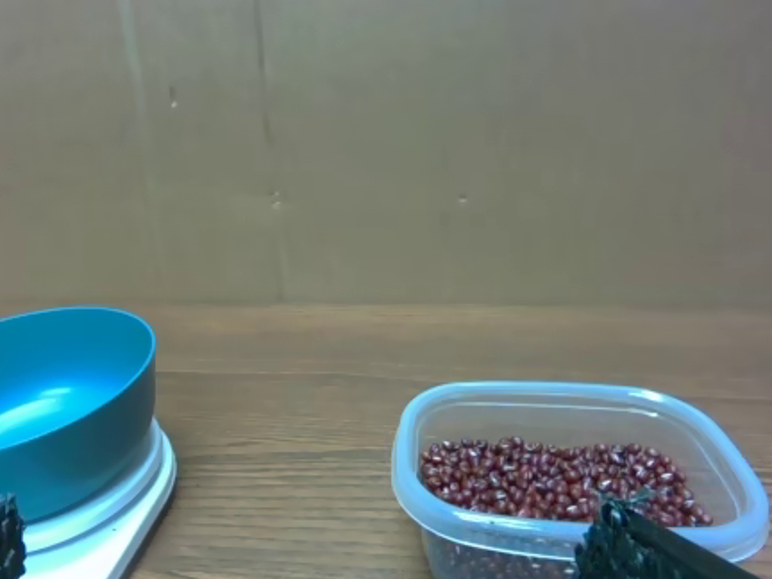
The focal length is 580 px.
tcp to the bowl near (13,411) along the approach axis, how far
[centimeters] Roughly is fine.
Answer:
26
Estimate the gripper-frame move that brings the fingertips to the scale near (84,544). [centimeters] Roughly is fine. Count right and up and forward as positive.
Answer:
-12, -17, 16
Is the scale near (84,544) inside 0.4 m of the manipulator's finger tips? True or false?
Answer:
True.
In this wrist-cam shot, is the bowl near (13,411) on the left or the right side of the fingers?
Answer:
left
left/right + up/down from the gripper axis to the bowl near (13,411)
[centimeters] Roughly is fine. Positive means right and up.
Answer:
-20, -15
